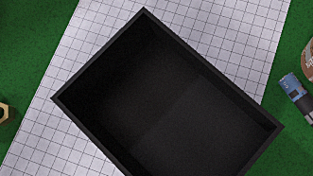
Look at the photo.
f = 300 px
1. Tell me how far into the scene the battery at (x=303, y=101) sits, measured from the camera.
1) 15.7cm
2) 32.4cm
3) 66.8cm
2
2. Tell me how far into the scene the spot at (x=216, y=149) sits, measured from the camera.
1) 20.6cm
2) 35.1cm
2
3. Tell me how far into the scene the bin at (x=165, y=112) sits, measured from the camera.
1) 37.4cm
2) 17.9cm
1
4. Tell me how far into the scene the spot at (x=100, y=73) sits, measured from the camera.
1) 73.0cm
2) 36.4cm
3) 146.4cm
2
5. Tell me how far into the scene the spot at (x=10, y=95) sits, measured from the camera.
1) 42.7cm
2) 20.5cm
1
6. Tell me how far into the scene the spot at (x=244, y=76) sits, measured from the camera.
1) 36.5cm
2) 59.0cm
1
